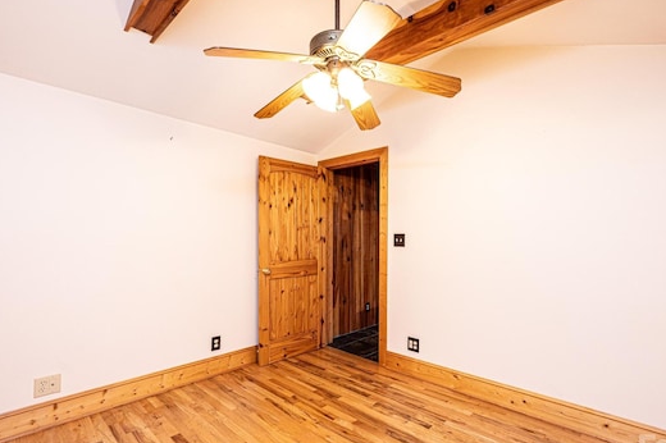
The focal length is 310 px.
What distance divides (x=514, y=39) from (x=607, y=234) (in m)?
1.49

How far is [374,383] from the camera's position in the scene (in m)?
2.64

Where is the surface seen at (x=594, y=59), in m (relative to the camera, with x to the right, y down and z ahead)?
(1.71, -1.05, 1.94)

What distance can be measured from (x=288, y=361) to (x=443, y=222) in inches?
81.6

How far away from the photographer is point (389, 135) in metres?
3.07

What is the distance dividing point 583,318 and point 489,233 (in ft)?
2.71

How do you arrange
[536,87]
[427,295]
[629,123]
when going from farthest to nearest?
[427,295] > [536,87] > [629,123]

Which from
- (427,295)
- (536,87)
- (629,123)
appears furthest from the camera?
(427,295)

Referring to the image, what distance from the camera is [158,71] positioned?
2.31 meters

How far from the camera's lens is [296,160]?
3.61m

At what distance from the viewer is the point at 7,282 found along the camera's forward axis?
209 centimetres

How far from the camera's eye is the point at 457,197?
2.57 m

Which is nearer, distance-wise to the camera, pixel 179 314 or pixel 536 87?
pixel 536 87

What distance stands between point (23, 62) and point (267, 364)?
281 centimetres

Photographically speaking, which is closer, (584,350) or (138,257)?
(584,350)

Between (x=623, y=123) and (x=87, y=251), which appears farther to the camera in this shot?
(x=87, y=251)

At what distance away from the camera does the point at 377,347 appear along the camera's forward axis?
3.52 m

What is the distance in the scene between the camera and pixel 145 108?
2.61 meters

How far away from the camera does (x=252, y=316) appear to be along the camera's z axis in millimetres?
3208

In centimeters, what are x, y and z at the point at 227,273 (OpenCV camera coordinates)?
(-97, 50, 306)

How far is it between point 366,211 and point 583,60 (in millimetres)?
2782

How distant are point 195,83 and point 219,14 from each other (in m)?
0.62

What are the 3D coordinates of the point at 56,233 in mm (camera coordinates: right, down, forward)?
(-1792, 91, 2249)
